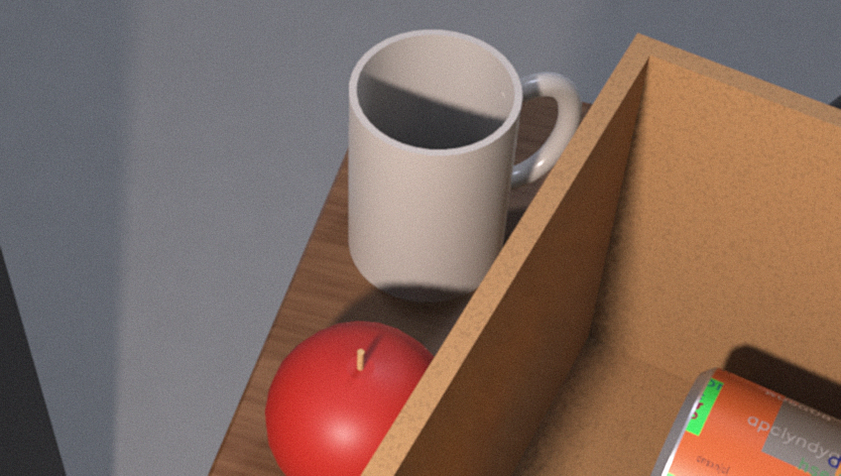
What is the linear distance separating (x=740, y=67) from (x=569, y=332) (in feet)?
4.674

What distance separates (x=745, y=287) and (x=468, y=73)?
0.147 meters

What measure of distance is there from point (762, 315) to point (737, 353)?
1.13 inches

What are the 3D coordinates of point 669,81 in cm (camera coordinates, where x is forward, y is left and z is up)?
(52.1, -8.5, 5.3)

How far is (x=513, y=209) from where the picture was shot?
69.3 cm

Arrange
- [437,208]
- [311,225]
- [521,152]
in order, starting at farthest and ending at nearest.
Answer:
[311,225], [521,152], [437,208]

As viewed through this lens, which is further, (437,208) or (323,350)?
(437,208)

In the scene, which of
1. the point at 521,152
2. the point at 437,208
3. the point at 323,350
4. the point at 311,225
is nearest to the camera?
the point at 323,350

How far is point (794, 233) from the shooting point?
0.544m

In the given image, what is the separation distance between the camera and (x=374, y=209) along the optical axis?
0.624 meters

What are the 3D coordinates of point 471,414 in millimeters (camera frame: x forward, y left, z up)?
(479, -16, -55)

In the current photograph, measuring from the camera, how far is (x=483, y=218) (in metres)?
0.626

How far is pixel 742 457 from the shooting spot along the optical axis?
1.739ft

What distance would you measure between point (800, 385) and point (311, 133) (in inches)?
51.11

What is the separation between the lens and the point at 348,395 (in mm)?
552

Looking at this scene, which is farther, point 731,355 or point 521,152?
point 521,152

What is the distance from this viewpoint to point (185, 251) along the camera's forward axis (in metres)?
1.738

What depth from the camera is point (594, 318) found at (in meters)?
0.637

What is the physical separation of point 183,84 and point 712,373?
142.0 centimetres

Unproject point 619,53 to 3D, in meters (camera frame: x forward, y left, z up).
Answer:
(1.962, -0.255, 0.237)

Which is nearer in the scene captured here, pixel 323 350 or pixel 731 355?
pixel 323 350

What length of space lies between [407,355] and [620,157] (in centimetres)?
10.7

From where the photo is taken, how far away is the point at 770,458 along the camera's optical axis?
529 mm
